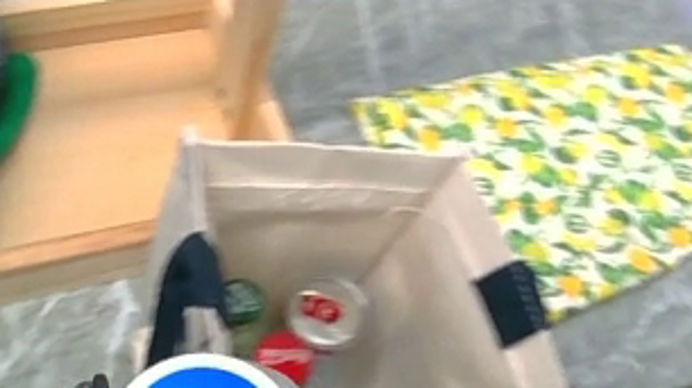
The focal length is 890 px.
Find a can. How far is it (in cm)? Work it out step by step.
Pixel: (327, 314)
Edges: (298, 288), (358, 335)
Apparent size = sqrt((358 - 298)**2 + (335 - 288)**2) = 76 px
Real size ~ 4.6 cm
Distance = focal length * real size / apparent size = 890 * 4.6 / 76 = 53.9 cm
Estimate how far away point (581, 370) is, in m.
0.697
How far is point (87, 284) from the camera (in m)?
0.657
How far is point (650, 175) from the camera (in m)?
0.787
